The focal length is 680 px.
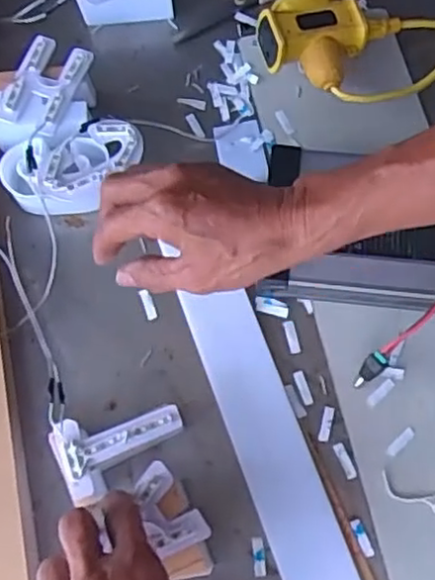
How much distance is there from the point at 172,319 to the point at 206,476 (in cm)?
11.9

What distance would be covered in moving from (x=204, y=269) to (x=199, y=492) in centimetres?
18.7

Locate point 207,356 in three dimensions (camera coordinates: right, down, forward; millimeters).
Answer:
(-8, 50, 528)

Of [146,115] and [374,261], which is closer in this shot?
[374,261]

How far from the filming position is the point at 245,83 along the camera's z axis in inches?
22.98

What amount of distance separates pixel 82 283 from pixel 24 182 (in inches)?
3.61

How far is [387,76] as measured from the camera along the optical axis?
0.594m

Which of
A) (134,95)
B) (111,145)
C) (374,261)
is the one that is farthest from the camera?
(134,95)

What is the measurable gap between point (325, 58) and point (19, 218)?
286mm

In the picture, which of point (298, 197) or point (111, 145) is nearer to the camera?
point (298, 197)

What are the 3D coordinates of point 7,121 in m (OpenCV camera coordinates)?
(-0.170, -0.137, 0.543)

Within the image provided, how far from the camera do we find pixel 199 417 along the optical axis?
1.711 feet

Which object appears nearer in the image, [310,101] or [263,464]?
[263,464]

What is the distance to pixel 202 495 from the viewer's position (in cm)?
50.8

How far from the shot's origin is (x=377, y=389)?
20.13 inches

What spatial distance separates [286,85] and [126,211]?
0.779 ft

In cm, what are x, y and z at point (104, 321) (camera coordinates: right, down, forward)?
(-8.9, 2.4, 54.5)

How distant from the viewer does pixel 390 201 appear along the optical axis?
38.5 centimetres

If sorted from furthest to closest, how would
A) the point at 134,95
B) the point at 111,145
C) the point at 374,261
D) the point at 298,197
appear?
the point at 134,95, the point at 111,145, the point at 374,261, the point at 298,197

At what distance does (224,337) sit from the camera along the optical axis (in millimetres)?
527

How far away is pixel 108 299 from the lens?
54.7 centimetres

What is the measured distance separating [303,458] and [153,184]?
0.232 meters

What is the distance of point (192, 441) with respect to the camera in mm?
517
